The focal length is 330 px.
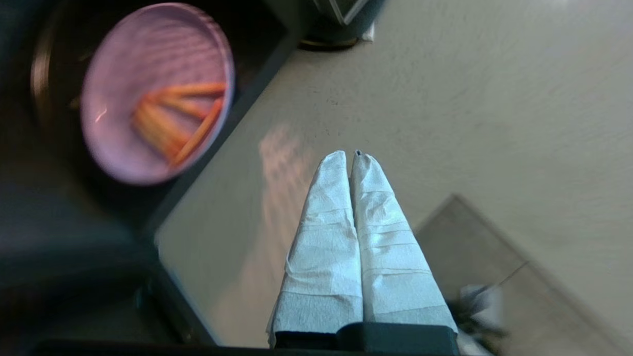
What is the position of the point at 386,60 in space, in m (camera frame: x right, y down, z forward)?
(0.077, -0.129, 0.366)

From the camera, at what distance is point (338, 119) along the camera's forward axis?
0.38 m

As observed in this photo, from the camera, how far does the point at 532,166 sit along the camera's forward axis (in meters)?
0.32

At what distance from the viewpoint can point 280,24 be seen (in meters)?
0.37

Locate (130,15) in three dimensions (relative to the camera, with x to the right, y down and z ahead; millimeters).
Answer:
(-203, -178, 362)

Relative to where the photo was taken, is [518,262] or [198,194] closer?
[518,262]

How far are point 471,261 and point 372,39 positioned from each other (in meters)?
0.26

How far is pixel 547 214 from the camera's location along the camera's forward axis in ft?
1.04

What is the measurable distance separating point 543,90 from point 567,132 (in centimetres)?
4.6

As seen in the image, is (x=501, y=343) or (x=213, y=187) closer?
(x=501, y=343)

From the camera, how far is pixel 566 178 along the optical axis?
316 millimetres

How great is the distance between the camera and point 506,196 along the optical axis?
1.075ft

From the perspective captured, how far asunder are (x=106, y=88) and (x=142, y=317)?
0.29m

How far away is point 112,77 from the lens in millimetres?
381

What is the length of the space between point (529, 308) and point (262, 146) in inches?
12.94

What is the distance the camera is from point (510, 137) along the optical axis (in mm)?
330

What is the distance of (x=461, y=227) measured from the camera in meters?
0.34

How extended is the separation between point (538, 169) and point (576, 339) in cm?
16.1

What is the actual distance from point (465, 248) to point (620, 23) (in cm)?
25.3

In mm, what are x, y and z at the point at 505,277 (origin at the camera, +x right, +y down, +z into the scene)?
(185, 98, 324)
